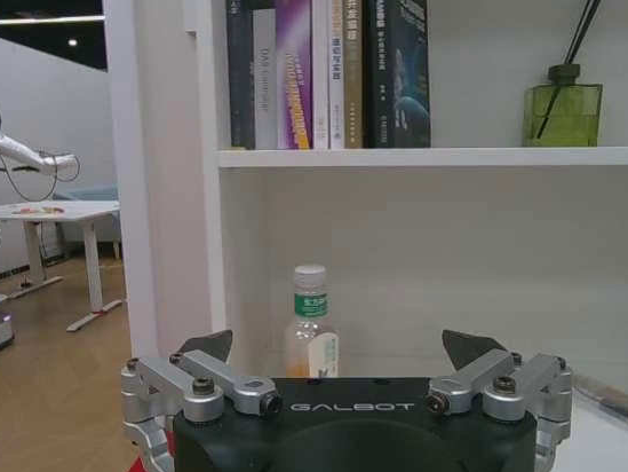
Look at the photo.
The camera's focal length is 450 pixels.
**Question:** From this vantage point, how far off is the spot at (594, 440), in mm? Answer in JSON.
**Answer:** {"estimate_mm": 535}

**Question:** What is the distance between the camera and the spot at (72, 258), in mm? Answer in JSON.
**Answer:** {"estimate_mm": 5057}

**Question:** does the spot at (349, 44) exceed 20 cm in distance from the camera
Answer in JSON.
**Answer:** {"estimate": true}

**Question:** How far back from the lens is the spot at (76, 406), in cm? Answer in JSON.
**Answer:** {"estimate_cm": 204.0}

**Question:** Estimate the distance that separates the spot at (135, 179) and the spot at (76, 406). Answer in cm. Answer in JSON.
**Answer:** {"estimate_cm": 172.6}

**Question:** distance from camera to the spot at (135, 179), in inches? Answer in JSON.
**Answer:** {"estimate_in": 30.3}

